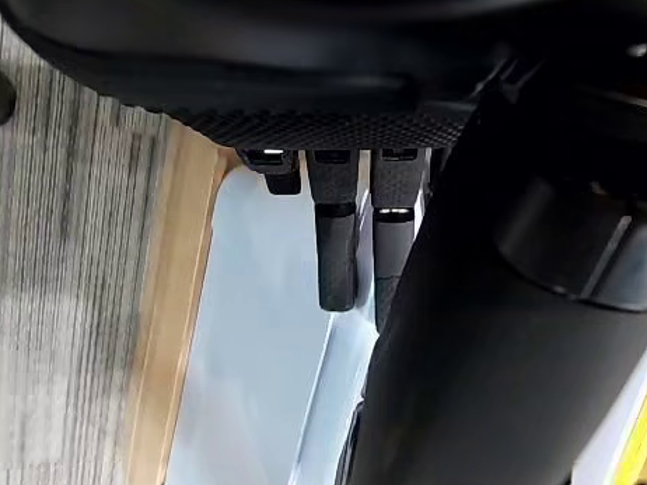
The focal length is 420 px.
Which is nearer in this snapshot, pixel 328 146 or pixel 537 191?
pixel 537 191

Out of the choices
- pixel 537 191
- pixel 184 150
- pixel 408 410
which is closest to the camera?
pixel 537 191

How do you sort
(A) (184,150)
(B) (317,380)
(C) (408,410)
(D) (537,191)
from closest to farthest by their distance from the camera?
1. (D) (537,191)
2. (C) (408,410)
3. (B) (317,380)
4. (A) (184,150)

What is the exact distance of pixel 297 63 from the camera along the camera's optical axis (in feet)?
0.181

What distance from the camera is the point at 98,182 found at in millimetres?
538

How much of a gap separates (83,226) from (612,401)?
23.15 inches

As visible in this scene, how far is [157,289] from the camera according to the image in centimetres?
58.5

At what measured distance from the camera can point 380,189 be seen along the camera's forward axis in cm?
14.2

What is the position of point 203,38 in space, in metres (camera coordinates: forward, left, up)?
(0.053, 0.014, 0.025)

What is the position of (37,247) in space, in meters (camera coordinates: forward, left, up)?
(0.534, 0.332, -0.005)

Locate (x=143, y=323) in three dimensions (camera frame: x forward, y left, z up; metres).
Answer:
(0.614, 0.244, -0.110)

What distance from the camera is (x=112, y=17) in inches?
2.01

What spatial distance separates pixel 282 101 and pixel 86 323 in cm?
61.2

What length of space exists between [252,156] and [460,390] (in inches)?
3.73

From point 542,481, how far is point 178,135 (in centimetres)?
56.1

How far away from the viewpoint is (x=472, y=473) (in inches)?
2.85

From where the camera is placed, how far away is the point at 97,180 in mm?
537

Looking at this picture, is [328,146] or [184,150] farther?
[184,150]

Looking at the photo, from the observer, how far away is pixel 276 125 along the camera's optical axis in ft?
0.272

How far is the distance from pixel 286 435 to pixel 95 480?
0.544 meters

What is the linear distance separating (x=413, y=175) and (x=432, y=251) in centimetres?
6.9

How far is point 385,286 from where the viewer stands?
0.150 meters

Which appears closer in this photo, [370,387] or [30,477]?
[370,387]
